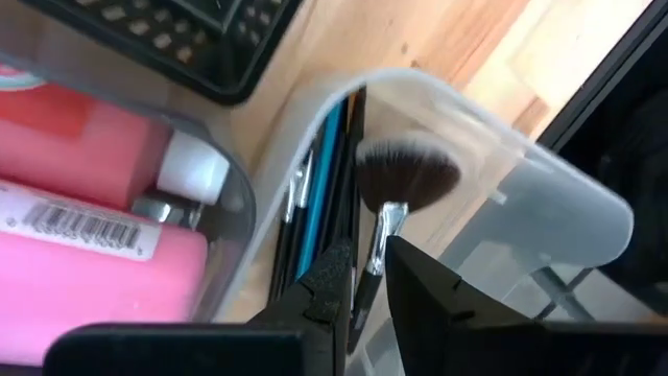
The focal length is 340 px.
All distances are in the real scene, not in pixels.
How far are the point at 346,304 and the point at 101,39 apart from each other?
0.303 feet

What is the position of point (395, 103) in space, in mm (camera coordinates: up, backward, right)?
(44, -171, 29)

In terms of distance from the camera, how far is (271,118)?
0.161 m

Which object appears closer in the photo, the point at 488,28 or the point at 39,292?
the point at 39,292

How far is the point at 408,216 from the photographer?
0.667ft

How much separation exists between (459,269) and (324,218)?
112 mm

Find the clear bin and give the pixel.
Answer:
[543,193]

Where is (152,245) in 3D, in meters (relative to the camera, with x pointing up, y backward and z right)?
(-0.017, -0.103, -0.056)

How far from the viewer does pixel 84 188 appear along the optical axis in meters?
0.102

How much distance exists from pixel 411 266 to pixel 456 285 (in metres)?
0.013

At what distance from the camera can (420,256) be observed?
3.47 inches

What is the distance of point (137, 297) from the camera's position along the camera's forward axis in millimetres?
97

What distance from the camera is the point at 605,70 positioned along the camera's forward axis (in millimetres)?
191

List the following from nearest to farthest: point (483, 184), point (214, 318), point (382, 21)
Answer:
1. point (214, 318)
2. point (382, 21)
3. point (483, 184)

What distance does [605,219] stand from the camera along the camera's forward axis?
0.130 metres

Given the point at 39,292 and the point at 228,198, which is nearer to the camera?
the point at 39,292

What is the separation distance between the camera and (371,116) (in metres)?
0.169

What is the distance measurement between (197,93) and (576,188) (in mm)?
134
